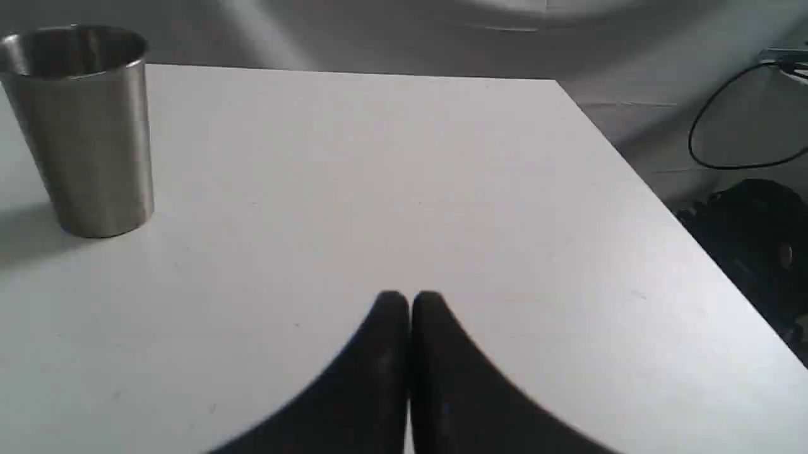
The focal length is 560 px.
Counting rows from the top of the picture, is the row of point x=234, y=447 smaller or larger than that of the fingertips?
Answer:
larger
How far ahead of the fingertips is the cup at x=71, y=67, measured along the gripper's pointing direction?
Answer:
28.9 centimetres
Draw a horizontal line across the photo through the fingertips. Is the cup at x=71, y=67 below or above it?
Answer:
above
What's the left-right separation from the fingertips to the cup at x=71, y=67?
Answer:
left by 23.0 centimetres
